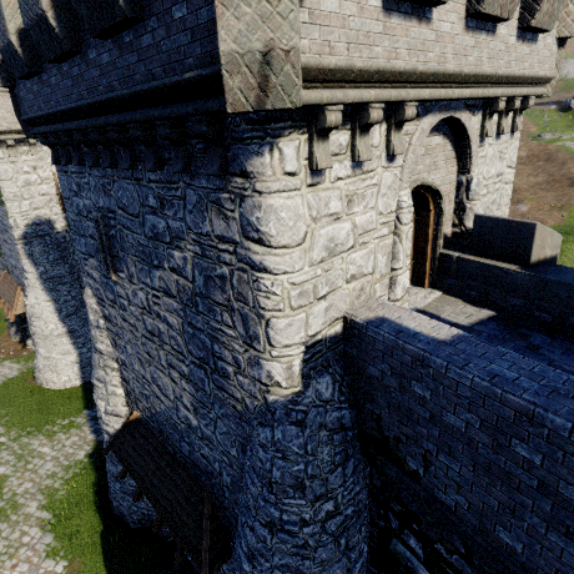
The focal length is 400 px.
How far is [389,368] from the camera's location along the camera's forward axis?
6.66m

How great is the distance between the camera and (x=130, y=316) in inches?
424

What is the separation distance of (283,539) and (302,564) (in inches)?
23.5

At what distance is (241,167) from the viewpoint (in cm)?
560

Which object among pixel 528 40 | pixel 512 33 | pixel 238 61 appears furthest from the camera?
pixel 528 40

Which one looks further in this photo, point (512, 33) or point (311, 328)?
point (512, 33)

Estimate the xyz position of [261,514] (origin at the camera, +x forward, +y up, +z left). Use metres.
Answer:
(7.67, -4.30, 0.51)

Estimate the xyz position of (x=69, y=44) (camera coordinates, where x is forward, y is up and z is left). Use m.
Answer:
(6.79, 4.35, 3.92)

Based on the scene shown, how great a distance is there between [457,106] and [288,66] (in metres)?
5.39

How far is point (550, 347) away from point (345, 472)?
14.7ft

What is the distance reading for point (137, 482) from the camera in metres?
11.8

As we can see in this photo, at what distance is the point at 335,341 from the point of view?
7.32 m

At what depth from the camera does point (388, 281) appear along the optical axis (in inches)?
322

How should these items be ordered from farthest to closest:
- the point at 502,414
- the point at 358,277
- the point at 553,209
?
the point at 553,209
the point at 358,277
the point at 502,414

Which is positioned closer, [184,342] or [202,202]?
[202,202]

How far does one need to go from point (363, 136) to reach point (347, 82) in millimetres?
1108

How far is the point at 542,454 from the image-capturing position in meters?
4.93

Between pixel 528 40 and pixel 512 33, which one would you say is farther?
pixel 528 40

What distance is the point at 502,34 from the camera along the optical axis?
808 cm

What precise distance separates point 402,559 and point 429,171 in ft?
27.2

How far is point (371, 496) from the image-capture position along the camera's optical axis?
29.5ft

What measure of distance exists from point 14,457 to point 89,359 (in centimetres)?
656

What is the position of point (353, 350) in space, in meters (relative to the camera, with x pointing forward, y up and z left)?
(7.31, -1.13, -1.17)
